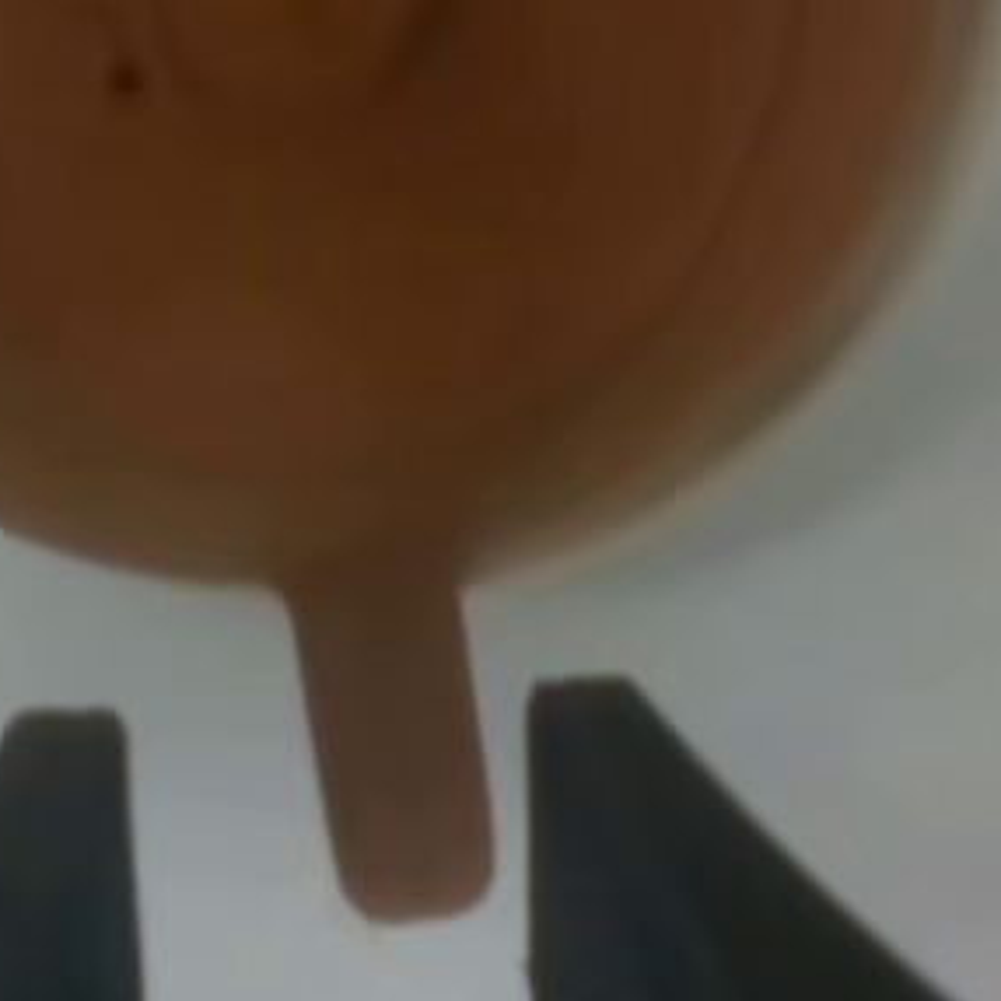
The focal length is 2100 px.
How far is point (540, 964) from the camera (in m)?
0.113
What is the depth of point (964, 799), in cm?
19.3
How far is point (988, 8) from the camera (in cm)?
18.1
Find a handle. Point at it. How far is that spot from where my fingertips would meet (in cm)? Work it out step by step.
Where the fingertips would meet: pixel (301, 803), depth: about 12.0 cm
Handle: pixel (379, 624), depth: about 18.8 cm
Ahead = object depth - fingertip depth = 18.8 - 12.0 = 6.8 cm
Right of the fingertips: about 1.0 cm
Down from the fingertips: about 0.2 cm
Straight-line distance = sqrt(ahead^2 + right^2 + down^2) = sqrt(6.8^2 + 1.0^2 + 0.2^2) = 6.9 cm
